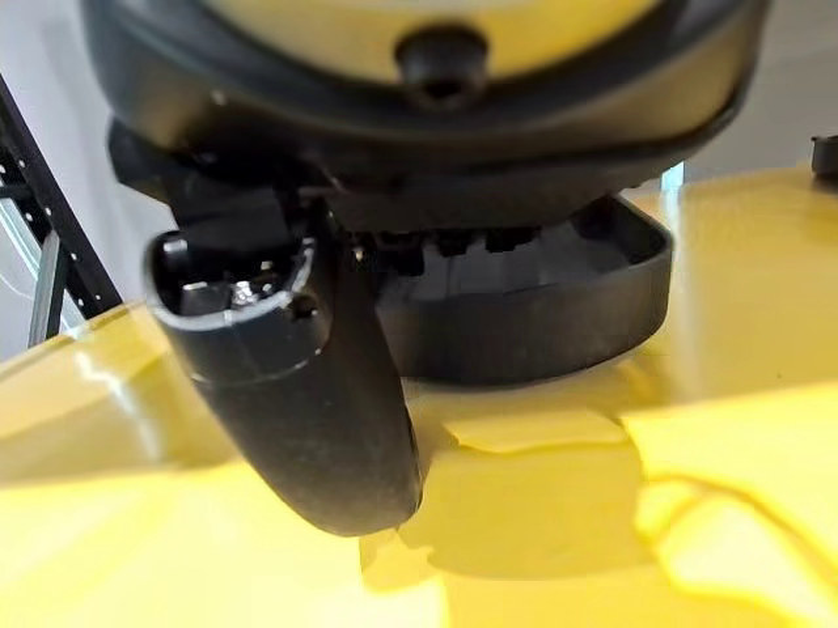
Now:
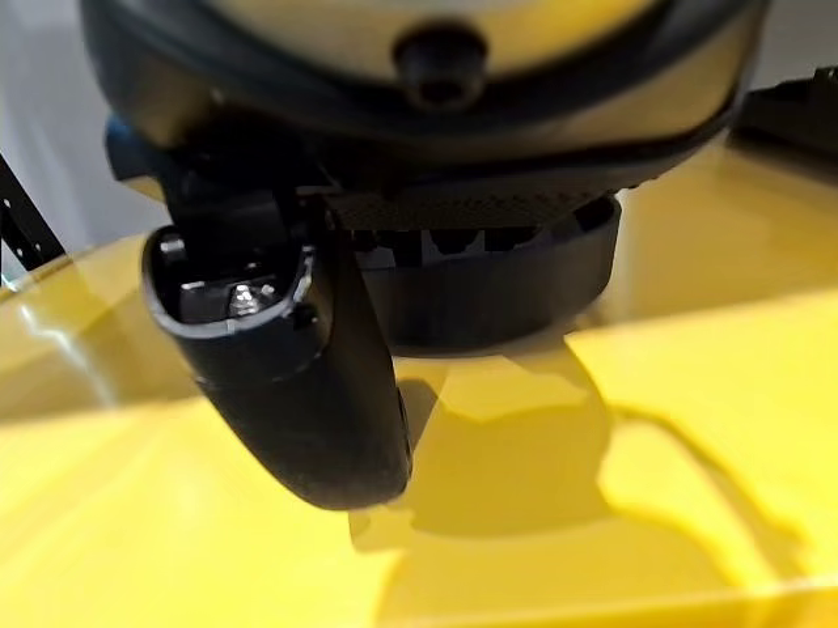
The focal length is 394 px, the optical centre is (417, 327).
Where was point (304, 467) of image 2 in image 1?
on the gripper
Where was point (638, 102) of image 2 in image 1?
on the gripper
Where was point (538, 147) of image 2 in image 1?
on the gripper
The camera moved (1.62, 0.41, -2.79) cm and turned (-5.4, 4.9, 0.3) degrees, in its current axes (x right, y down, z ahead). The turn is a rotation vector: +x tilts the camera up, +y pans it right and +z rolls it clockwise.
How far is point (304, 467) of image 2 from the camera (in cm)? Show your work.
In image 1: it moves with the camera, so can't triangulate
Depth ~ 7.2 cm
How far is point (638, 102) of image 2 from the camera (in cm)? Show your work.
In image 1: it moves with the camera, so can't triangulate
Depth ~ 4.6 cm
